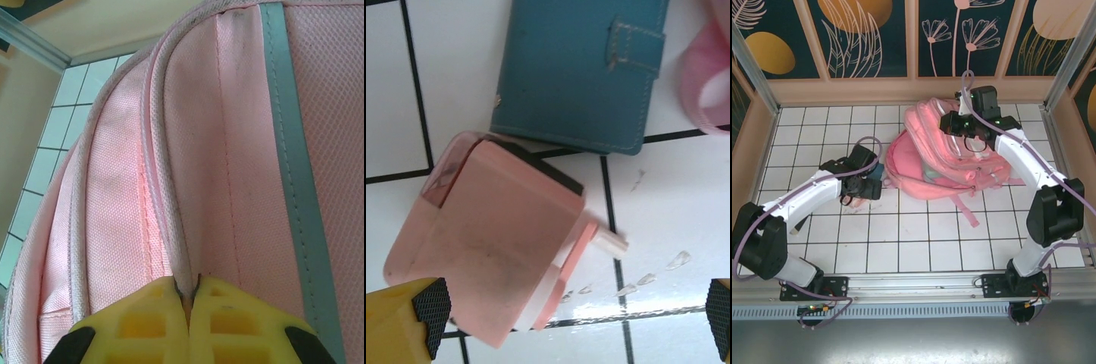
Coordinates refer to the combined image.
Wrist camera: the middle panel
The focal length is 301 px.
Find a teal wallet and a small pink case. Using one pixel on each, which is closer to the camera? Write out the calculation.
Teal wallet: at (578, 72), depth ≈ 14.6 cm
Small pink case: at (487, 243), depth ≈ 11.9 cm
Comparison: 11.9 < 14.6
Answer: small pink case
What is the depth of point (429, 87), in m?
0.17
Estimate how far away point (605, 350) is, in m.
0.18
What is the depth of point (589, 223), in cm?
16.6
